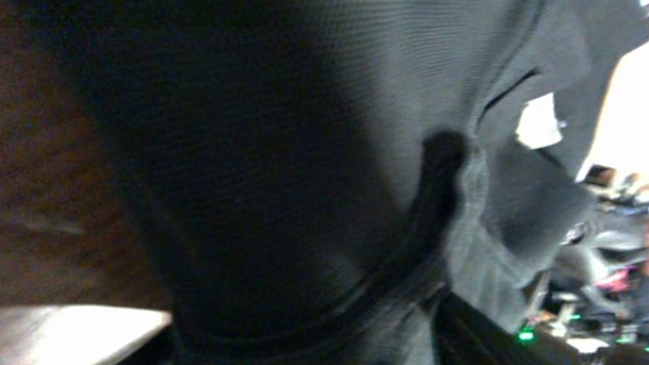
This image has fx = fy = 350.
Estimate how far from the lens the spot at pixel (265, 29) is. (Unit: millimeters) Its depth is about 64 millimeters.
Find the real distance, not the image one, between the spot at pixel (250, 208) and the spot at pixel (174, 359). (Unit: millimeters) About 32 millimeters, straight-line.
between the spot at pixel (213, 70) and the spot at pixel (384, 327) which is further from camera The spot at pixel (384, 327) is further away.
Compute the depth of the spot at pixel (174, 359) in camera coordinates. (Unit: millimeters) Looks like 64 millimeters.
distance from camera to the spot at pixel (108, 137)? (Unit: millimeters) Estimated at 62 millimeters.
Distance of the spot at pixel (250, 208) from the lens? (Unit: millimeters) Somewhere near 71 millimeters.
